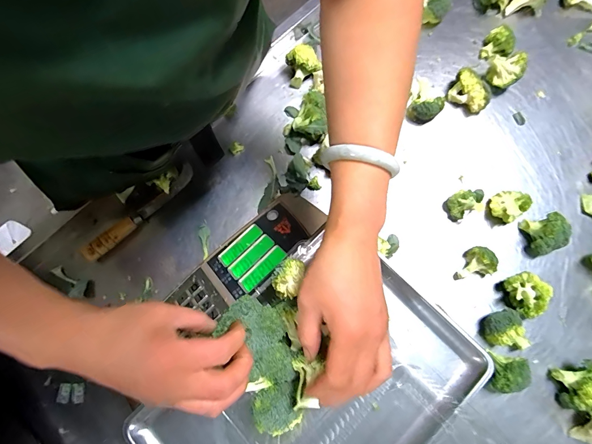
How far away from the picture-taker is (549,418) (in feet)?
1.490

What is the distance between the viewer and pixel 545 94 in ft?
1.835

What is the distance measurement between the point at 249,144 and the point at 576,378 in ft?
1.852

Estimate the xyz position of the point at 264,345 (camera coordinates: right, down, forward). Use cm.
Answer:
(-3.0, 11.4, 31.1)

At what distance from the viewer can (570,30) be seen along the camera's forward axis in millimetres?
584

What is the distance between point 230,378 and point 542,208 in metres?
0.523

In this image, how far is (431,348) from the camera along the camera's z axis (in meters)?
0.376

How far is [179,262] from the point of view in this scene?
51.0 cm

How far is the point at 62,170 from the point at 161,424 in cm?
32.1

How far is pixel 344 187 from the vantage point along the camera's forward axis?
11.08 inches

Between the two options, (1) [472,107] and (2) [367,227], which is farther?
(1) [472,107]

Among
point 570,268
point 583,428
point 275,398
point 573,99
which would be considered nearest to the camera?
point 275,398

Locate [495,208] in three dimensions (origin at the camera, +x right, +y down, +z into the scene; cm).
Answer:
(29.8, -2.0, 50.1)

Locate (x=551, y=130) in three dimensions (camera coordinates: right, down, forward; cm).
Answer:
(41.7, -15.0, 54.8)

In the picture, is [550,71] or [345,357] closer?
[345,357]

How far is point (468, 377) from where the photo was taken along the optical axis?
36.0cm

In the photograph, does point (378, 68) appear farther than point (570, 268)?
No

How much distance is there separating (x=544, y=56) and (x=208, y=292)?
2.224 ft

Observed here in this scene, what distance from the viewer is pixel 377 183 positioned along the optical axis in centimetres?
28.6

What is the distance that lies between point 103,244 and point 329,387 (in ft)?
1.289

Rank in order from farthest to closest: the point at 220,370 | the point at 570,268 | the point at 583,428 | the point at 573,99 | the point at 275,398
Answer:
1. the point at 573,99
2. the point at 570,268
3. the point at 583,428
4. the point at 275,398
5. the point at 220,370

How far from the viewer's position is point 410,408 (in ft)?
1.191

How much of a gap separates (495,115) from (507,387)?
1.379 feet
